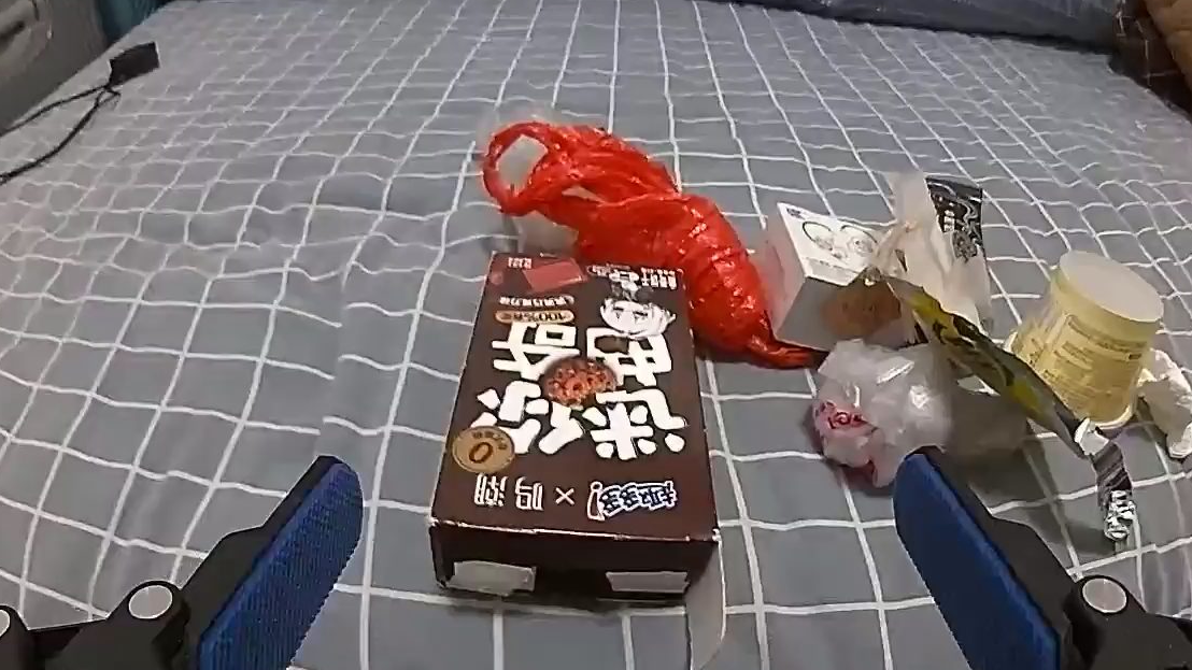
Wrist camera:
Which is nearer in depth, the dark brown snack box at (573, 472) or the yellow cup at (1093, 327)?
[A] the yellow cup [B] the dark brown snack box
B
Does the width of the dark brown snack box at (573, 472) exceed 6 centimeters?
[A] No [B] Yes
B
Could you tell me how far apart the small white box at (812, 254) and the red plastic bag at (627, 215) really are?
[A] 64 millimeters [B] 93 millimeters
B
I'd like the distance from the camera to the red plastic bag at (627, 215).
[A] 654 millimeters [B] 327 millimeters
B
